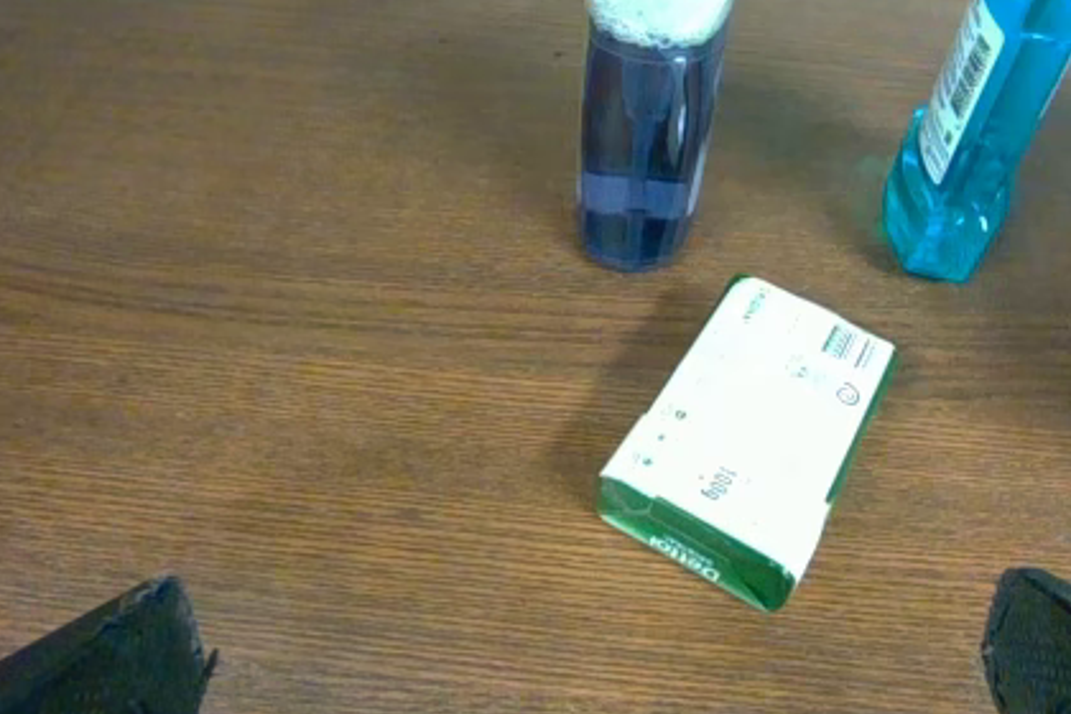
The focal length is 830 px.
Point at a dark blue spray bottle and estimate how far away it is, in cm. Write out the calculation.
Position in the image: (643, 95)
Endpoints: (586, 63), (723, 71)
Apparent span = √((723 − 586)² + (71 − 63)²) = 137 px
Actual span ≈ 4.1 cm
Distance = focal length × actual span ÷ apparent span = 830 × 4.1 ÷ 137 = 24.8 cm
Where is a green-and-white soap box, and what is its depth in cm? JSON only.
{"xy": [750, 439], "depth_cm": 22.2}
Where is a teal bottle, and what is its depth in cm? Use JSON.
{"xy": [998, 72], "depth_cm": 23.5}
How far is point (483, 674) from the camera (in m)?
0.207
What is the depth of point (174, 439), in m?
0.247
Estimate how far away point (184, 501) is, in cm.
23.4
